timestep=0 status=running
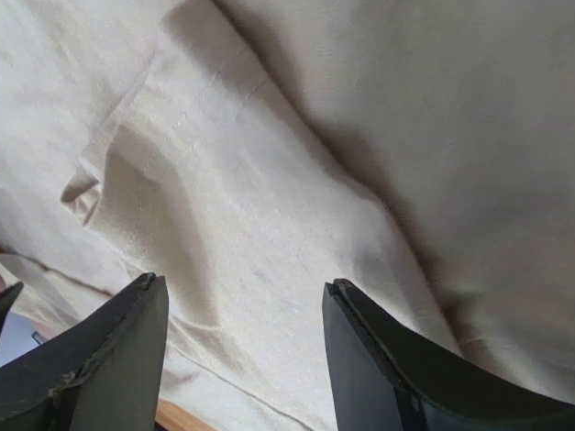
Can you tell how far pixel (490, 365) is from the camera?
about 147 millimetres
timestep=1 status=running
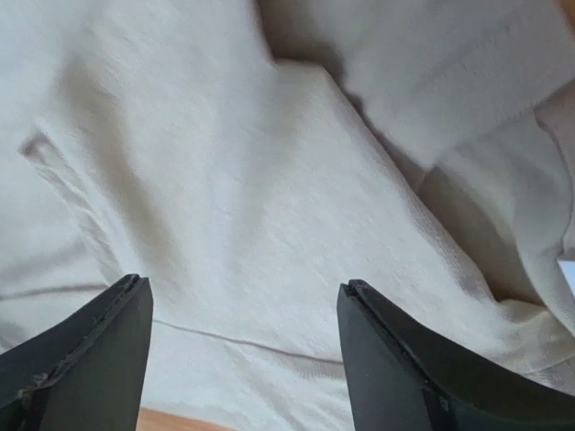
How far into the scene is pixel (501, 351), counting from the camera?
about 202 millimetres
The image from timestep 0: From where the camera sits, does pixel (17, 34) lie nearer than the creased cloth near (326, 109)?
no
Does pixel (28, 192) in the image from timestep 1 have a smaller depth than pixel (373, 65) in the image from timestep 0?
no
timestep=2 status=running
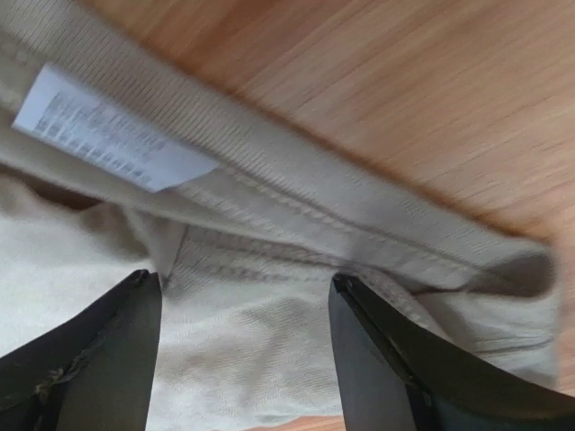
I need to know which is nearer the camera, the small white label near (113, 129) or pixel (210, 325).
the small white label near (113, 129)
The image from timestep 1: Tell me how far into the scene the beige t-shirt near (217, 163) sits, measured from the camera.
about 218 millimetres
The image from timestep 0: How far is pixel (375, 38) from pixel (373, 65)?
about 6 millimetres
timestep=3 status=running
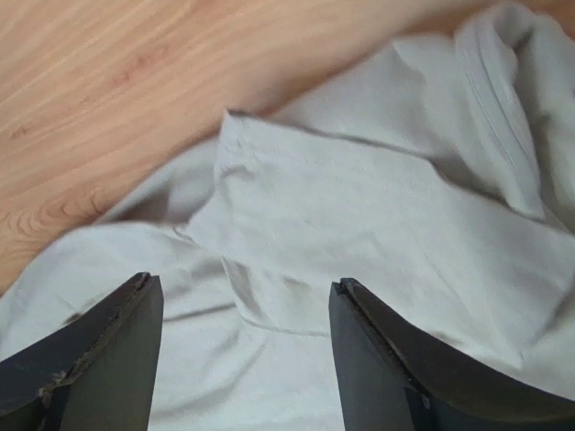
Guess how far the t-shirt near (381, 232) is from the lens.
about 302 millimetres
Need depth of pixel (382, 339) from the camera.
about 100 millimetres
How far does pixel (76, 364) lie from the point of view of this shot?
about 87 millimetres
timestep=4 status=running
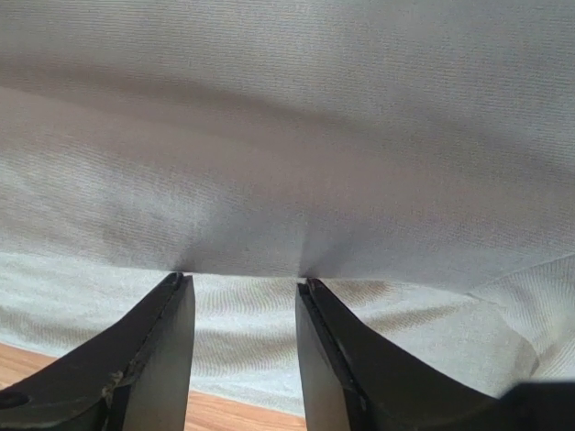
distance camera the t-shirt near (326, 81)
about 145 millimetres
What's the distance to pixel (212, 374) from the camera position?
about 234 millimetres
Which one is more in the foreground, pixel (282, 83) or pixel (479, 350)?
pixel (282, 83)
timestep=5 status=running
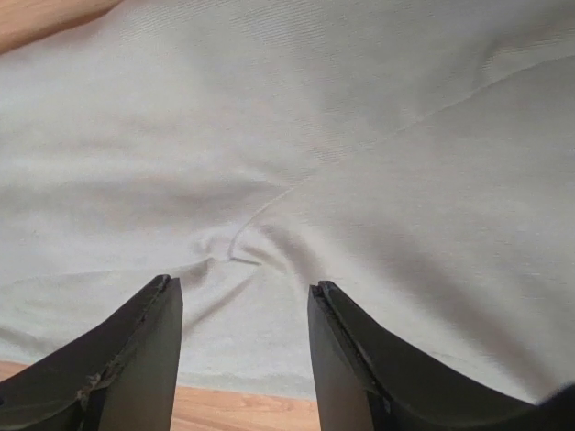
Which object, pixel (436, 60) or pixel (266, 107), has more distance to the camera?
pixel (266, 107)
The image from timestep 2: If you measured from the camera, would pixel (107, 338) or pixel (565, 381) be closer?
pixel (107, 338)
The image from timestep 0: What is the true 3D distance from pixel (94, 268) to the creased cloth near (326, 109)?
about 269 millimetres
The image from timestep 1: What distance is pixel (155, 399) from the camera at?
about 424 millimetres
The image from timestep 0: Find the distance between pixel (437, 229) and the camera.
about 131 millimetres
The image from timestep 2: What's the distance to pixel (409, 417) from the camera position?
about 79 millimetres
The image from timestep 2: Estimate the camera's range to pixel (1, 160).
about 127 millimetres
